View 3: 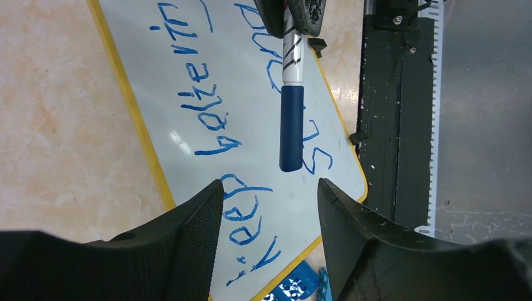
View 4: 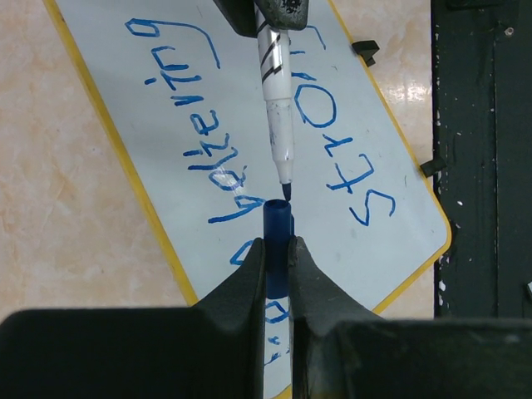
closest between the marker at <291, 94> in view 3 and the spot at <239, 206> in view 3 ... marker at <291, 94> in view 3
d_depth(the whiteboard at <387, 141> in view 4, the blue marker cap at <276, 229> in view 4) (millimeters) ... 218
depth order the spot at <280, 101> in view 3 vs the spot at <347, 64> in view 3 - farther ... spot at <347, 64> in view 3
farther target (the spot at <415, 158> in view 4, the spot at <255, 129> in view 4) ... spot at <415, 158> in view 4
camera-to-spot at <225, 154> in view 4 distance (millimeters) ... 257
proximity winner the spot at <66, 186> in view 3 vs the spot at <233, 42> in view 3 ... spot at <233, 42> in view 3
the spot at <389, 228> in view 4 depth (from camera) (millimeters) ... 319
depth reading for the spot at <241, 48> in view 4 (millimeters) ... 299
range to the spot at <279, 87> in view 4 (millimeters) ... 118
